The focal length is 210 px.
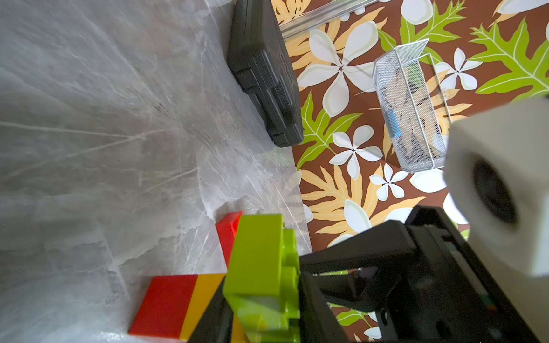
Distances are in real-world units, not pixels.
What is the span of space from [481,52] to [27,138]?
818 millimetres

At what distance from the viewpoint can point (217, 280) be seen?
0.398 ft

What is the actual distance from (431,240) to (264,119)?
1.187 feet

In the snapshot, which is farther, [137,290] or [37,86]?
[137,290]

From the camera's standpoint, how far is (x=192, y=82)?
0.746 ft

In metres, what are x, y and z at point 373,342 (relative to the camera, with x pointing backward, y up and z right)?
(-0.087, -0.062, 0.038)

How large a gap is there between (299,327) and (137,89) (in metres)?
0.179

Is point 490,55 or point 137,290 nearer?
point 137,290

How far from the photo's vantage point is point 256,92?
1.163ft

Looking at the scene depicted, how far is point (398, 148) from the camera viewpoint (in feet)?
1.829

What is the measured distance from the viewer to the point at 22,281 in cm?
8.6

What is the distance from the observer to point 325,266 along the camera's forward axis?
0.384 feet

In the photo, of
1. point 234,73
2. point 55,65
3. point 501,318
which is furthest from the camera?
point 234,73

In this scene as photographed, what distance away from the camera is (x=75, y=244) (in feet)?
0.347

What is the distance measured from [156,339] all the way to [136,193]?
0.275ft

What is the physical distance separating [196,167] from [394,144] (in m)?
0.524

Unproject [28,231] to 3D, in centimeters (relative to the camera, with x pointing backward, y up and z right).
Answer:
(-9.0, -2.5, -11.0)

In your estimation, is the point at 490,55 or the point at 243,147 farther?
the point at 490,55

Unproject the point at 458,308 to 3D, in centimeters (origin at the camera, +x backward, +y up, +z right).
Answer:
(-9.0, -5.1, 7.3)

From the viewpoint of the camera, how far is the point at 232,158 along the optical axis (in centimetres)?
28.4

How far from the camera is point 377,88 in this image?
1.826ft

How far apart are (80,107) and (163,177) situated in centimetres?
6.7

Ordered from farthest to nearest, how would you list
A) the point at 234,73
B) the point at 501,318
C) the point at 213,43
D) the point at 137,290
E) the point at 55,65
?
the point at 234,73 → the point at 213,43 → the point at 137,290 → the point at 55,65 → the point at 501,318
